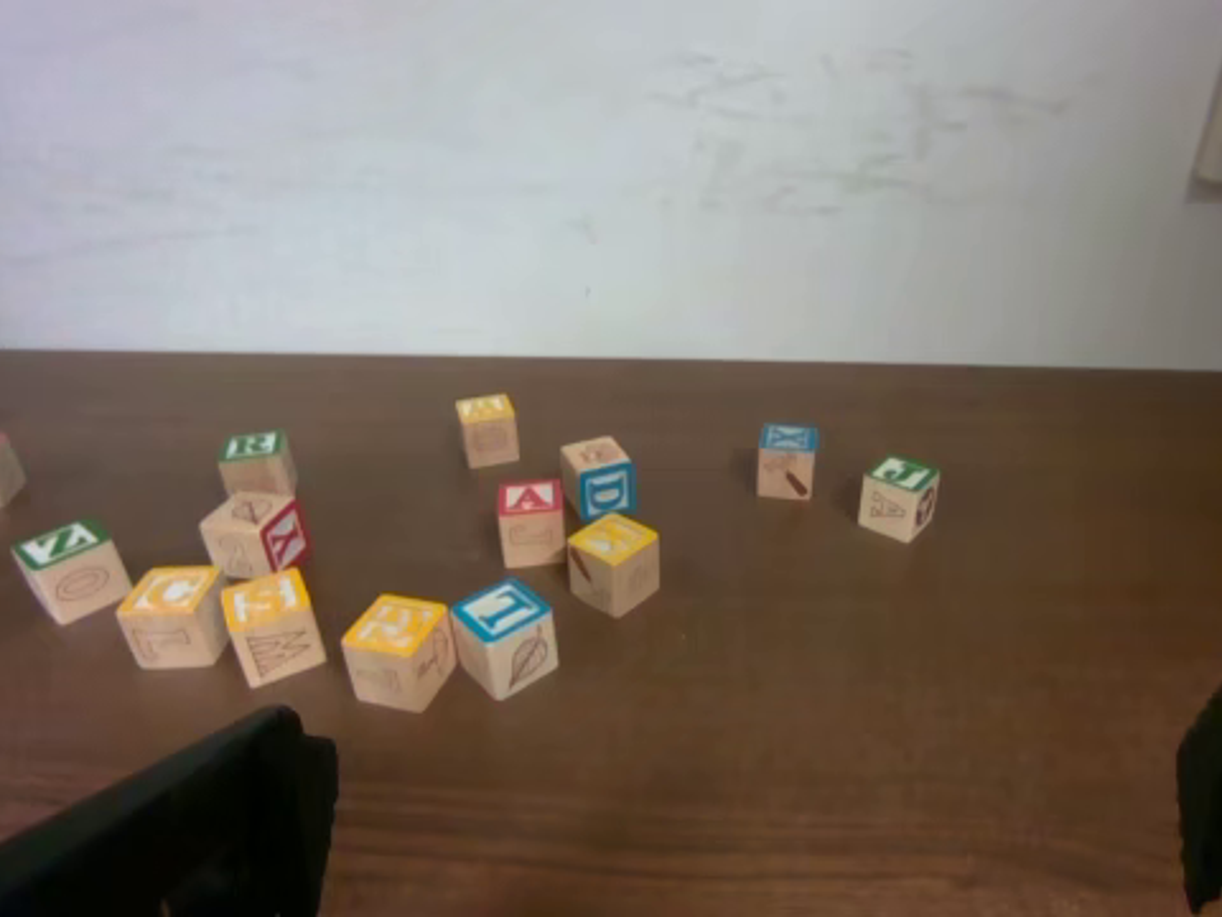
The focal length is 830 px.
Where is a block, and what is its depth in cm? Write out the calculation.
Location: (398, 640)
Opposite edges: (342, 640), (454, 663)
Span in pixels = √((454 - 342)² + (663 - 640)²) = 114 px
Actual span ≈ 4.3 cm
Depth = focal length · actual span / span in pixels = 830 · 4.3 / 114 = 31.3 cm
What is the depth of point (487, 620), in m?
0.325
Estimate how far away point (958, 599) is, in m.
0.390
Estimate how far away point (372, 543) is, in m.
0.422
